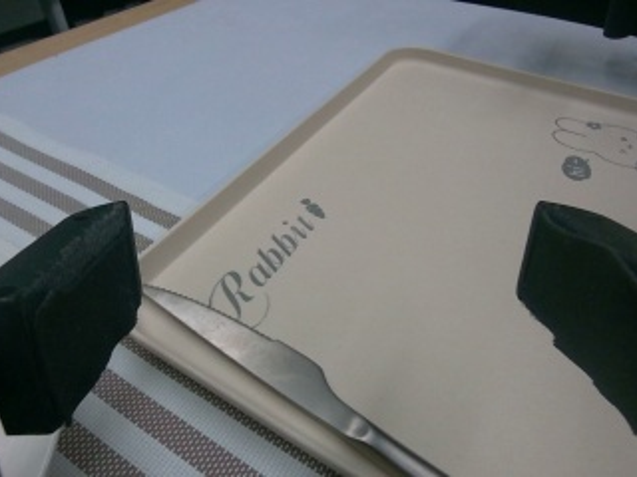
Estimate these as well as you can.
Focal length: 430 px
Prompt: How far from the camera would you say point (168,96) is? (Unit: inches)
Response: roughly 13.9 in

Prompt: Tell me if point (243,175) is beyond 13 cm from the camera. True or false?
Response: true

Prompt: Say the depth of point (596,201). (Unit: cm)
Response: roughly 28.3 cm

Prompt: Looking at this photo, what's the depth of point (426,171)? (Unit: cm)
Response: roughly 29.3 cm

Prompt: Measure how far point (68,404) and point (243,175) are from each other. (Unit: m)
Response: roughly 0.208 m

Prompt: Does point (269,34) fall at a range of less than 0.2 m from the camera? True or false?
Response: false

